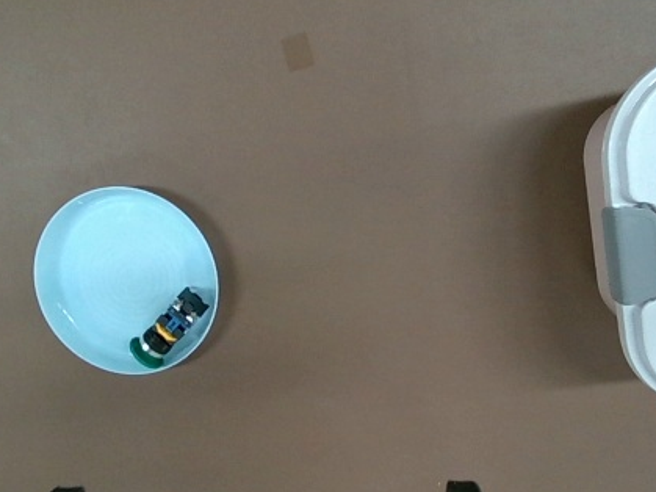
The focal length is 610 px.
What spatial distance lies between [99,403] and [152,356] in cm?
10.1

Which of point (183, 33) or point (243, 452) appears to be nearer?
point (183, 33)

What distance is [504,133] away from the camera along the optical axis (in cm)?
53.8

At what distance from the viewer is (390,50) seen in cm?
53.5

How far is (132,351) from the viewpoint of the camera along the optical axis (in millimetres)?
574

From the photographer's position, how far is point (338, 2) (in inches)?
20.97

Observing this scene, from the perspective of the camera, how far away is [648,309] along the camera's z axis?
401 millimetres

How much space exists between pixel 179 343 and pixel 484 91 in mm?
365

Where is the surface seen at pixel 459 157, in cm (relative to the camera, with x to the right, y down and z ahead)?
(11.6, -7.8, 54.5)

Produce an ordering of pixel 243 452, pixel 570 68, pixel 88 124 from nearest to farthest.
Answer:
pixel 570 68
pixel 88 124
pixel 243 452

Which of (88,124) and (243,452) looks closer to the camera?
(88,124)

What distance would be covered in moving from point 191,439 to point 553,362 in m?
0.365

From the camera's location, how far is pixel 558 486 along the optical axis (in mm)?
587

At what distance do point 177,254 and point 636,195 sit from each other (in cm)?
39.1

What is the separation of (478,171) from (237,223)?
0.225 m

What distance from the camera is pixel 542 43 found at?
0.524 meters

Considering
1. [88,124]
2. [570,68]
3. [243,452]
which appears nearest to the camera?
[570,68]

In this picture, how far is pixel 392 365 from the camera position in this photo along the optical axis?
22.92 inches

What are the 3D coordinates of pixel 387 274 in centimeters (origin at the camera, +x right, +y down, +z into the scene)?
(5.5, 2.7, 56.8)

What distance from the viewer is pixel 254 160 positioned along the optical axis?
561mm

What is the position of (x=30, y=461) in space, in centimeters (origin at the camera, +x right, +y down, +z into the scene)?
(-32.2, 23.3, 63.5)

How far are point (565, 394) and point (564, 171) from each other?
207 millimetres
